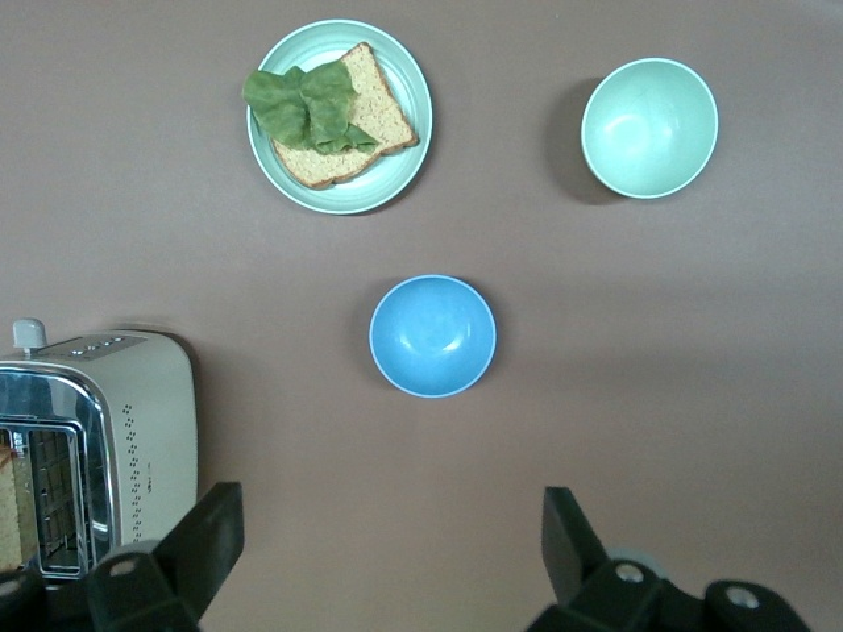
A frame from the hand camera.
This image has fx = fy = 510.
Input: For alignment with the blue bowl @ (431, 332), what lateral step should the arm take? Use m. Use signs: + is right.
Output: 0.016
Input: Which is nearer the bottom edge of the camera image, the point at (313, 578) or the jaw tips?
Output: The point at (313, 578)
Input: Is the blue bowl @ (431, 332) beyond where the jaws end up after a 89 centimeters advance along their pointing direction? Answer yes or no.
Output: No
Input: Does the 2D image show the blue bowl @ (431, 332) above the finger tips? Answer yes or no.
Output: Yes
